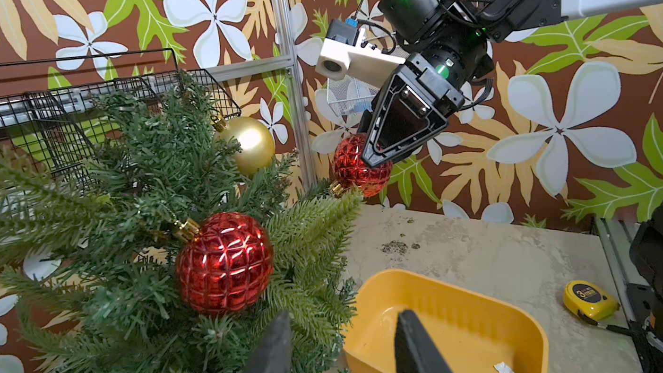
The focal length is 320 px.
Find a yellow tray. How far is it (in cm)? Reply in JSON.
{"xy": [483, 333], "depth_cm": 45.0}
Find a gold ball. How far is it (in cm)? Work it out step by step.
Pixel: (246, 130)
Edge pixels: (233, 118), (265, 167)
Span in the image = sqrt((265 - 233)^2 + (167 - 118)^2) = 59 px
True span: about 5.0 cm
Distance = focal length * true span / span in the image = 320 * 5.0 / 59 = 27.1 cm
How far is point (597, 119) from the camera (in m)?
0.617
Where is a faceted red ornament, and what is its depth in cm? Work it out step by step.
Pixel: (224, 264)
Edge pixels: (190, 239), (262, 292)
Span in the image = sqrt((262 - 190)^2 + (292 - 239)^2) = 89 px
True span: about 4.9 cm
Distance = focal length * true span / span in the image = 320 * 4.9 / 89 = 17.6 cm
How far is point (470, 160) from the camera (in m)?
0.766
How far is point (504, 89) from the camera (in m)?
0.678
